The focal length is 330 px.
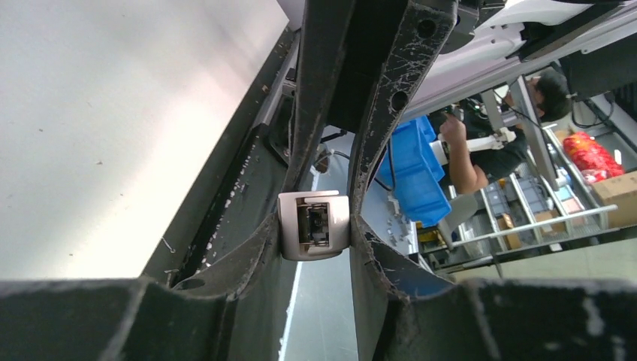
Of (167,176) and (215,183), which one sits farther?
(215,183)

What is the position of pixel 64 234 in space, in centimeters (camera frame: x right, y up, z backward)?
(-16.2, -3.2, -20.2)

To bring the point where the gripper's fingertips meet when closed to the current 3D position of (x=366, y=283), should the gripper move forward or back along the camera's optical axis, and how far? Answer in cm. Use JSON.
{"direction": "back", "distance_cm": 5.0}

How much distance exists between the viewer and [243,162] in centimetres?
37.6

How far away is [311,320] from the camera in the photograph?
37.9 centimetres

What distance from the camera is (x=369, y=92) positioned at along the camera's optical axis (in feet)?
0.555

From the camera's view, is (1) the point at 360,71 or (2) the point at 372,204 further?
(2) the point at 372,204

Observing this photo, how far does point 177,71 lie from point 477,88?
20.21 inches

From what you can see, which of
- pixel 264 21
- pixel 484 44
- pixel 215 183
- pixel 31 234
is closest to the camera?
pixel 31 234

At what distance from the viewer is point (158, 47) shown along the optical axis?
0.321m

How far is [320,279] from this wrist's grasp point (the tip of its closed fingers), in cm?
29.5

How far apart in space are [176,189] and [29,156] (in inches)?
4.08

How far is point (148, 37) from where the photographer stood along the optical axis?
1.033 feet

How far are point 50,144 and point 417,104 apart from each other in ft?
1.954

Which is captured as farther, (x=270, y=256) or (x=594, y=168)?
(x=594, y=168)

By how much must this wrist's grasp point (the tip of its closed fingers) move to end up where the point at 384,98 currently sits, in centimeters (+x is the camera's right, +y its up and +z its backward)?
(3.2, 5.7, -0.3)

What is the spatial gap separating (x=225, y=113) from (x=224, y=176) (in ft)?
0.256

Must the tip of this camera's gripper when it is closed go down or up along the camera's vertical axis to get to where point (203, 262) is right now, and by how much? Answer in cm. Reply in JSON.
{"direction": "down", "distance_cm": 5.2}

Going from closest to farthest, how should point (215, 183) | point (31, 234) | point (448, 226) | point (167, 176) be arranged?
1. point (31, 234)
2. point (167, 176)
3. point (215, 183)
4. point (448, 226)

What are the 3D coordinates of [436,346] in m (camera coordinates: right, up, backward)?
(0.018, -0.026, -0.050)

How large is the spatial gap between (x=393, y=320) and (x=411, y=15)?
121mm

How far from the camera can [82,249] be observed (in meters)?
0.208

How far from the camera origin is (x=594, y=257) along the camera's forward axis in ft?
11.683

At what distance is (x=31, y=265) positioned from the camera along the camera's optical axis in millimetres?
184

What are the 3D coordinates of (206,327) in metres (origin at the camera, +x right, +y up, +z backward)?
(-0.018, -0.023, -0.052)

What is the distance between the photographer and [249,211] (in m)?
0.353

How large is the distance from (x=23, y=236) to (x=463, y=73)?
24.88 inches
